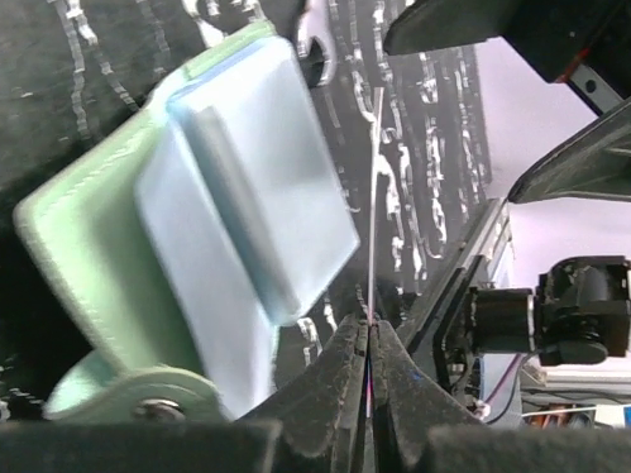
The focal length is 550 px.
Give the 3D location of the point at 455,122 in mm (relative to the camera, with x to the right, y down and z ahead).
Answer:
(144, -116, 551)

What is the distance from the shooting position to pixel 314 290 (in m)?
0.224

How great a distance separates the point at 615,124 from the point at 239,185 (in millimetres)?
133

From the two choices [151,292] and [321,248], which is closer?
[151,292]

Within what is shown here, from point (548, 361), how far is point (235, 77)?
0.392 meters

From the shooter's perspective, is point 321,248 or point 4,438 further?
point 321,248

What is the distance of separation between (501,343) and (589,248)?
0.326 m

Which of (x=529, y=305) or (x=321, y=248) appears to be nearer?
(x=321, y=248)

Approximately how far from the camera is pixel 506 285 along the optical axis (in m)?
0.730

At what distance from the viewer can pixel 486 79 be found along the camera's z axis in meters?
0.691

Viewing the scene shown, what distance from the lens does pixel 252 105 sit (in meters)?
0.194

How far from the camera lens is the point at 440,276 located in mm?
464

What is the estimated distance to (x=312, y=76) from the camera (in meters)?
0.285

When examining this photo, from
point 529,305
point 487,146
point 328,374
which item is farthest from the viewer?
point 487,146

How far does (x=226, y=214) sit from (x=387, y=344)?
9.5 cm

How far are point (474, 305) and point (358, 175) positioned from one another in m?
0.237

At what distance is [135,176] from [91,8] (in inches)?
2.24

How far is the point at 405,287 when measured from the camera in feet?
1.252

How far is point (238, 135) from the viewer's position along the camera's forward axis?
0.621 ft

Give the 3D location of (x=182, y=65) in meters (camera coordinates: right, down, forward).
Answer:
(-0.045, -0.059, 0.198)

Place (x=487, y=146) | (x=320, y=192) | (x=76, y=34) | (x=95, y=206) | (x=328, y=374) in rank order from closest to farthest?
(x=328, y=374)
(x=95, y=206)
(x=76, y=34)
(x=320, y=192)
(x=487, y=146)

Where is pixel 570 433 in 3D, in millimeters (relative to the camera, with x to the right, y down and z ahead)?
(16, 12, 31)

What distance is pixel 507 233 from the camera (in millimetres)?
752
